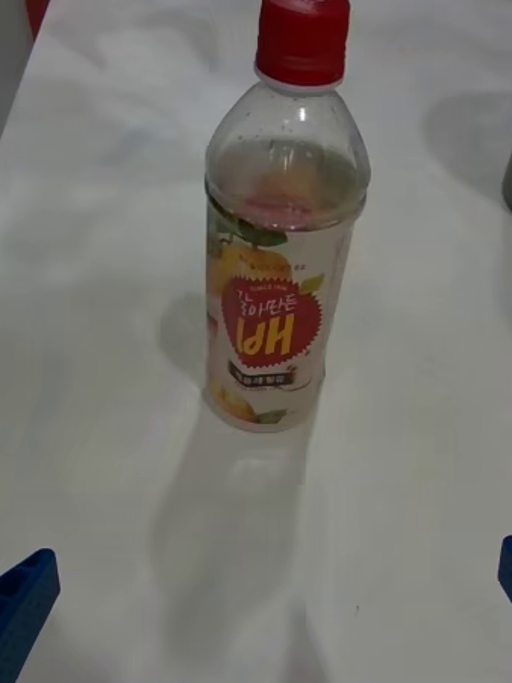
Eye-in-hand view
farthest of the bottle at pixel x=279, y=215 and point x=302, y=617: point x=302, y=617
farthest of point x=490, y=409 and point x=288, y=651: point x=490, y=409
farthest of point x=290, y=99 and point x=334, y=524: point x=334, y=524
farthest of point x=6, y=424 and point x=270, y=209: point x=6, y=424
